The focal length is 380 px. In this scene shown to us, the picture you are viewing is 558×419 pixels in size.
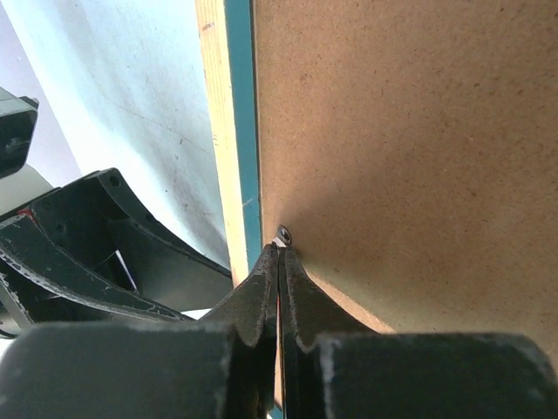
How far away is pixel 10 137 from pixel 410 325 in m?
0.203

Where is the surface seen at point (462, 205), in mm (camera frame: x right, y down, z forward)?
(39, -1, 80)

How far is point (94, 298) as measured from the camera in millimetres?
178

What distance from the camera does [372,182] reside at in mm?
97

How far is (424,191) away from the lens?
8.6 cm

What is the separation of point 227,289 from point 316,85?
0.158 metres

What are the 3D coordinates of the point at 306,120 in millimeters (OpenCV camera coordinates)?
(8, -25, 106)

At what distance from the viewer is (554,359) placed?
8.0 centimetres

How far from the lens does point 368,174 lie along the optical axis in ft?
0.317

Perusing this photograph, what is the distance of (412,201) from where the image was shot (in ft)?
0.294

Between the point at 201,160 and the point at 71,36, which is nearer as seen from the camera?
the point at 201,160

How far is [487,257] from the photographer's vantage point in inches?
3.19

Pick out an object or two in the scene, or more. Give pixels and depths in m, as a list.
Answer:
- board (451, 148): 0.076 m

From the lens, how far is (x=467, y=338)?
3.2 cm

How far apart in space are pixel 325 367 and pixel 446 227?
65 mm

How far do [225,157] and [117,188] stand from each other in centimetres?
12.3

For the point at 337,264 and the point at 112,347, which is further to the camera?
the point at 337,264

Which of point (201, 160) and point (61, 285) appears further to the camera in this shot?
point (201, 160)
